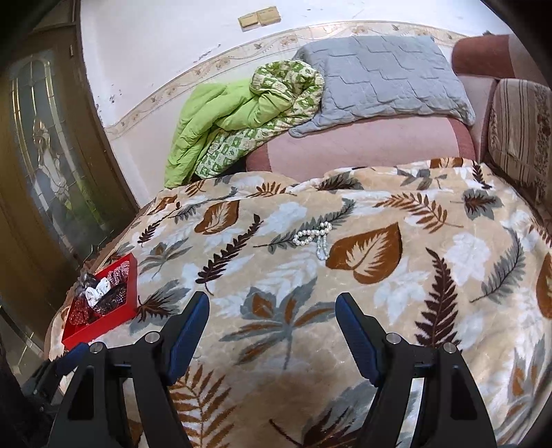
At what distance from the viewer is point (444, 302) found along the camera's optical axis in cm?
20.0

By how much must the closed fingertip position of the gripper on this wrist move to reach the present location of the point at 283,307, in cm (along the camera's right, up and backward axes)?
(1.6, -6.1, -16.1)

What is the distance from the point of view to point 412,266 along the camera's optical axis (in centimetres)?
27.4

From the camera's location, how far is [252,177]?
2.063 feet

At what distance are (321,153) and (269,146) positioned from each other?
0.539 ft

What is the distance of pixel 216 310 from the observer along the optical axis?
1.037ft

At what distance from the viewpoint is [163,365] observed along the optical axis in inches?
2.43

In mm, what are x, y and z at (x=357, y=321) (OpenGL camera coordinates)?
(39, -38, -87)

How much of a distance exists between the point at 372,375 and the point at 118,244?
83.1cm

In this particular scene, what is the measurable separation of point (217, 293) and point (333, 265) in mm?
199

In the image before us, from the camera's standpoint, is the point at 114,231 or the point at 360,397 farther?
the point at 114,231

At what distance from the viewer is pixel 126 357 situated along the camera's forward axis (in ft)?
0.201

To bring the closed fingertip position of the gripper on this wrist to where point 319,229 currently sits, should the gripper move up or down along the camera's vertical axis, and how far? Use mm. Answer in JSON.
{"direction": "up", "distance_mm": 55}

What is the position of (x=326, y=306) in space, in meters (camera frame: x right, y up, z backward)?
(0.071, -0.089, -0.260)

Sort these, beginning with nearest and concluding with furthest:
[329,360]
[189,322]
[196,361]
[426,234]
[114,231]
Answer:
[189,322] < [329,360] < [196,361] < [426,234] < [114,231]

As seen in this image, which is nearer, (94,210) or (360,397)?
(360,397)

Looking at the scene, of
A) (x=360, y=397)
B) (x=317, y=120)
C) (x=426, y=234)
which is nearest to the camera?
(x=360, y=397)

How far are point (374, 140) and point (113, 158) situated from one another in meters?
1.336

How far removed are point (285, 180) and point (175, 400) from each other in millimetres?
579

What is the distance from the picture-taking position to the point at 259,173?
62.8 centimetres

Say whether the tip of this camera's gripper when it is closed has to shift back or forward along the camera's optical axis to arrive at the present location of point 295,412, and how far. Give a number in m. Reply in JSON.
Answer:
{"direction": "forward", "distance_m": 0.025}

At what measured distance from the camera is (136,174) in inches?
43.39

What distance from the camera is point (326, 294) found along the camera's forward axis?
0.279 metres

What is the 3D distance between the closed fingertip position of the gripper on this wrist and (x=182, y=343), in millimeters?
66

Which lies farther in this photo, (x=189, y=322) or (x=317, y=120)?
(x=317, y=120)

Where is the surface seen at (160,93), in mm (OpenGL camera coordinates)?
(-568, 741, -785)

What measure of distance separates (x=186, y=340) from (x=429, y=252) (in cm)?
35.7
